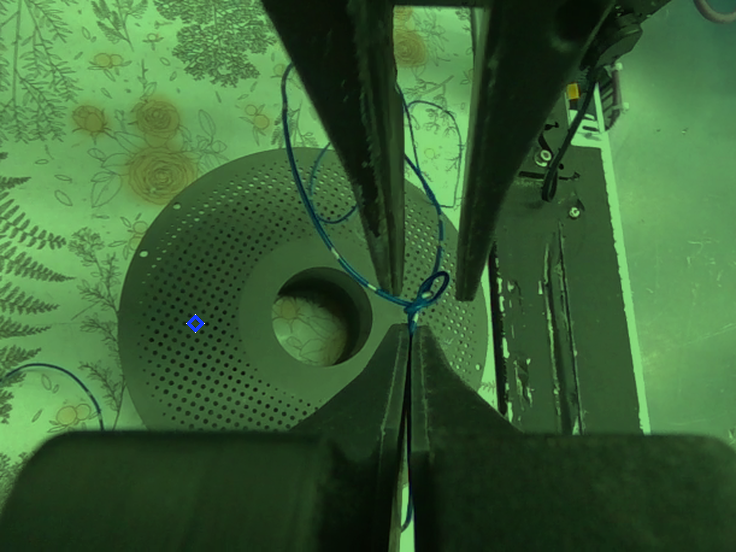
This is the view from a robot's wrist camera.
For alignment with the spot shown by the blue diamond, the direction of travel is left.
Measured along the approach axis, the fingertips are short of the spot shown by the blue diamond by 63 mm.
